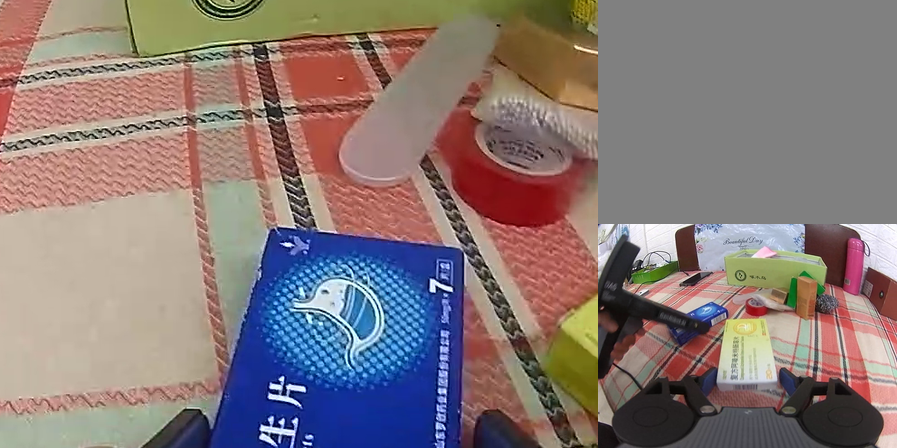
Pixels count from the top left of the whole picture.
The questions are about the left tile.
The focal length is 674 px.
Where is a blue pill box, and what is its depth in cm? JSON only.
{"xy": [342, 424], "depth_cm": 13.8}
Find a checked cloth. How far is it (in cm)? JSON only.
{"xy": [8, 264], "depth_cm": 20.1}
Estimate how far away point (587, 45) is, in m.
0.232
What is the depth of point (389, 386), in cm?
14.5
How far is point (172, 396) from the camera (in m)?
0.171
